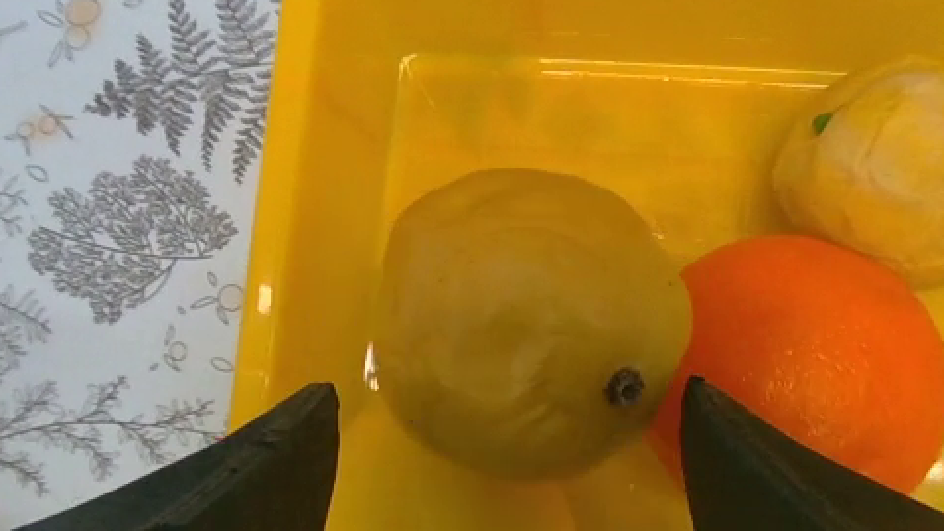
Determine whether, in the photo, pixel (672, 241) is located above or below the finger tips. In the photo, pixel (672, 241) is above the finger tips.
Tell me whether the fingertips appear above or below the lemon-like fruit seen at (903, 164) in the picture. The fingertips appear below the lemon-like fruit seen at (903, 164) in the picture.
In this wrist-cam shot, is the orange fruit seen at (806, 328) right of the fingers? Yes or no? yes
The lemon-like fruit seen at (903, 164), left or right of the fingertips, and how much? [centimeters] Roughly 9.3 centimeters right.
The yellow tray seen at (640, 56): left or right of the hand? Pretty sure it's right.
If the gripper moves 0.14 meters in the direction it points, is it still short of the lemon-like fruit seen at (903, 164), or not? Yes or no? no
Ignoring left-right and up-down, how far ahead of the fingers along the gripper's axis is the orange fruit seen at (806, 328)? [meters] 0.025 meters forward.
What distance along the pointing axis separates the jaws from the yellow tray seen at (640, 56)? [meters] About 0.137 meters, forward only.
